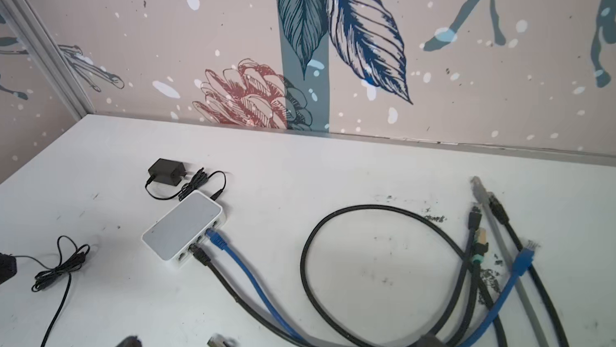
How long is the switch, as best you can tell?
0.100 metres
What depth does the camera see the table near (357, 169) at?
0.449 metres
